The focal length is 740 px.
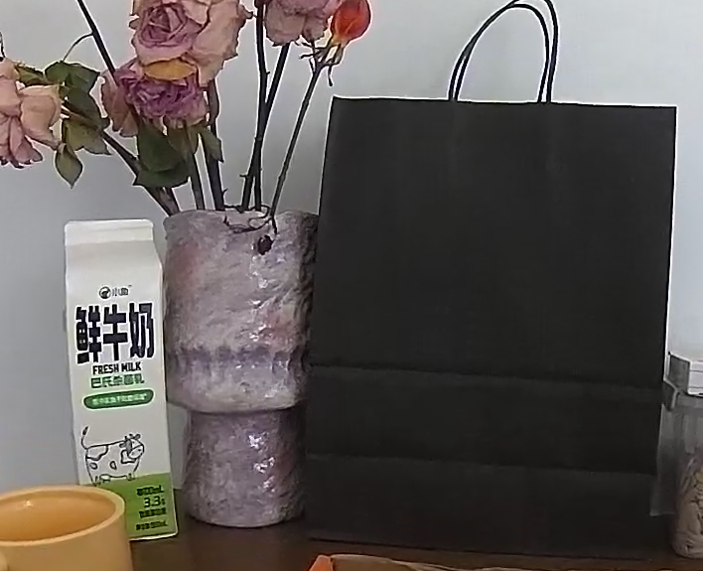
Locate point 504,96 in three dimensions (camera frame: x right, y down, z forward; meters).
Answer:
(0.123, -0.162, 0.606)

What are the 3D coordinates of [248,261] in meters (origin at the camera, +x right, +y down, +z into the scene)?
(-0.075, -0.019, 0.538)

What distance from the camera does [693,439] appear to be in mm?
471

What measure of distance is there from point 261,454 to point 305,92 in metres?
0.307

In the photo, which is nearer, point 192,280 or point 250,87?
point 192,280

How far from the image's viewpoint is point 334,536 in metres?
0.531

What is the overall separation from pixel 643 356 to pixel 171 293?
1.138ft

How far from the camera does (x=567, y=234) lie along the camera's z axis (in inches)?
19.66

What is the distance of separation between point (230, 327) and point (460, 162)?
0.201 meters

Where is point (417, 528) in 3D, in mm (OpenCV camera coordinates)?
(46, 176, 517)

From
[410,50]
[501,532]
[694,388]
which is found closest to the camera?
[694,388]

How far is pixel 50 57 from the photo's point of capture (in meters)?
0.714

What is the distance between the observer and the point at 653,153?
47.9 centimetres

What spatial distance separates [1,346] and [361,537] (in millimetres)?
451

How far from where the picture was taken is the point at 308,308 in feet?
1.844

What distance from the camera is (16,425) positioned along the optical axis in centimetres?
72.5

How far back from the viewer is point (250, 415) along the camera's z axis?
554 millimetres

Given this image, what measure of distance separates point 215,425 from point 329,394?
9.5 centimetres

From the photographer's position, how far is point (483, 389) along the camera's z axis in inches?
20.10

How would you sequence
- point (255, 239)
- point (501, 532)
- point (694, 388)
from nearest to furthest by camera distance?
1. point (694, 388)
2. point (501, 532)
3. point (255, 239)

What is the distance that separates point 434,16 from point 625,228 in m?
0.273

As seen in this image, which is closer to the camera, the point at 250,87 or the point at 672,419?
the point at 672,419

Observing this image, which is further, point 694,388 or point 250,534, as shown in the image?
point 250,534
